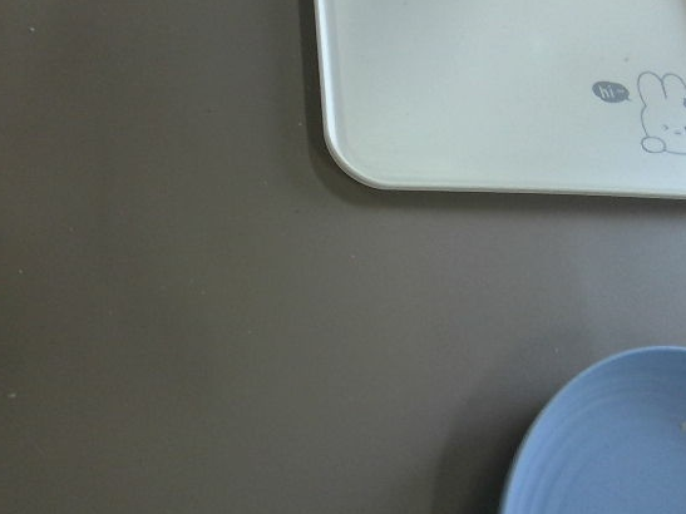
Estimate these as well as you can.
checking depth order, the point at (202, 67) or the point at (112, 282) nearer the camera?
=> the point at (112, 282)
Measure the straight-line distance from the point at (112, 282) to the point at (302, 68).
=> 16.4cm
What depth would a depth sensor at the camera report for the point at (341, 41)?
=> 35.3cm
If I'm looking through this camera, how far away is the point at (226, 300)?
=> 29.0cm
Tell me the distance from the viewpoint to the point at (494, 44).
=> 38.3cm
